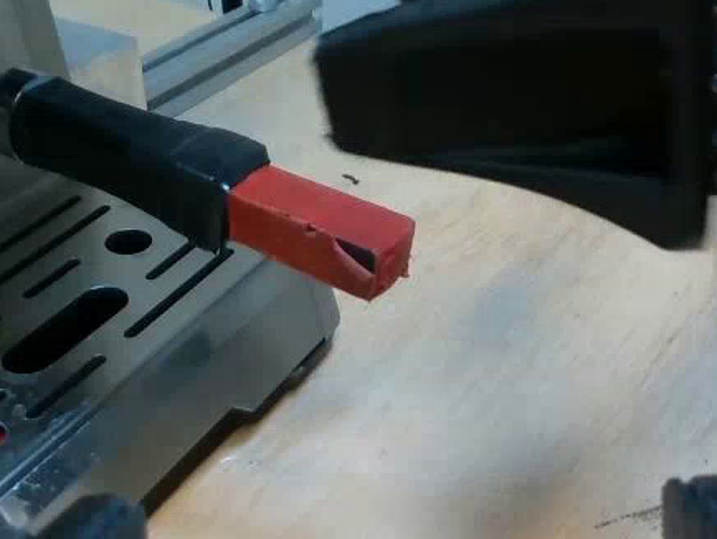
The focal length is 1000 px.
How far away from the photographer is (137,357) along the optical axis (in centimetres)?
35.6

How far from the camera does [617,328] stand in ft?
1.549

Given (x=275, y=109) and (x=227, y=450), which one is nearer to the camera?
(x=227, y=450)

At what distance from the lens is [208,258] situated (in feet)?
1.331

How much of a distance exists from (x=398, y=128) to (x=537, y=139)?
26 mm

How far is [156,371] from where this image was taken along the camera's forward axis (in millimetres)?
354

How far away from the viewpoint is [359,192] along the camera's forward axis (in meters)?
0.570

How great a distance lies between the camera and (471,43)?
0.575 ft

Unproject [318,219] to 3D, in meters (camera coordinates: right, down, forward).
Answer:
(-0.010, -0.013, 0.252)

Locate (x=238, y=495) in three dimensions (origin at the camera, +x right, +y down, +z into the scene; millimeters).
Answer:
(-46, 86, 378)

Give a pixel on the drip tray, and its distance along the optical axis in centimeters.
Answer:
[5,331], 36.5 centimeters

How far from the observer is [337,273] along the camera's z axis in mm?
250

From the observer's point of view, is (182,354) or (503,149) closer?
(503,149)

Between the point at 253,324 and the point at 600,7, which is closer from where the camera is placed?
the point at 600,7

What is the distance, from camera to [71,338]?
37.6 cm

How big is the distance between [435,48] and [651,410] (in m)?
0.287

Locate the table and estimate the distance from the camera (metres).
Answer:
[534,414], 0.420 metres

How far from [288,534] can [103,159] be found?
0.524 feet

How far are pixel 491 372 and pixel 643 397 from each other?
66 mm
